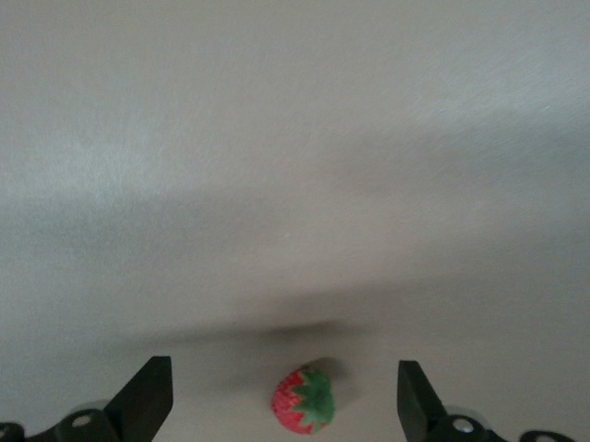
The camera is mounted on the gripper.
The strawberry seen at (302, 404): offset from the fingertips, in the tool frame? Right by 7 millimeters, down by 25 millimeters and forward by 27 millimeters.
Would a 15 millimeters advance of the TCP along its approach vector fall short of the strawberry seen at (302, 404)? Yes.
